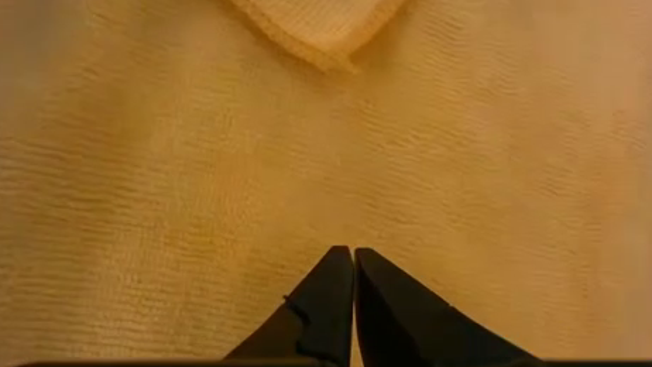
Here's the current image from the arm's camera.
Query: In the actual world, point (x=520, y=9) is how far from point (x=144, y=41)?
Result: That's roughly 123 mm.
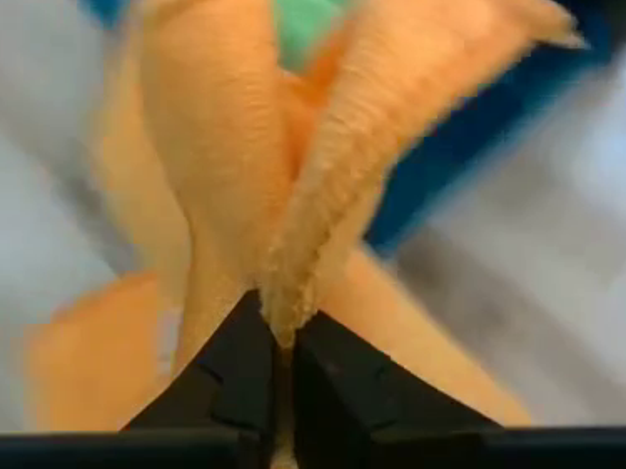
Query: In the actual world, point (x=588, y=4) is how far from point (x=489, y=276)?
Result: That's roughly 148 mm.
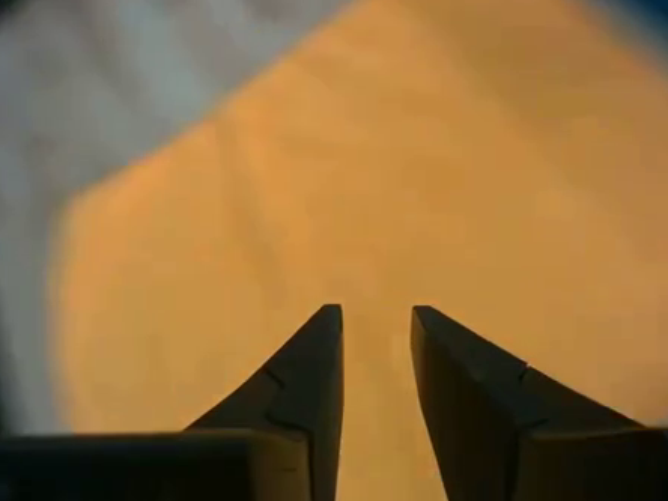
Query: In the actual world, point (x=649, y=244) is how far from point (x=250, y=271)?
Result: That's roughly 208 mm.
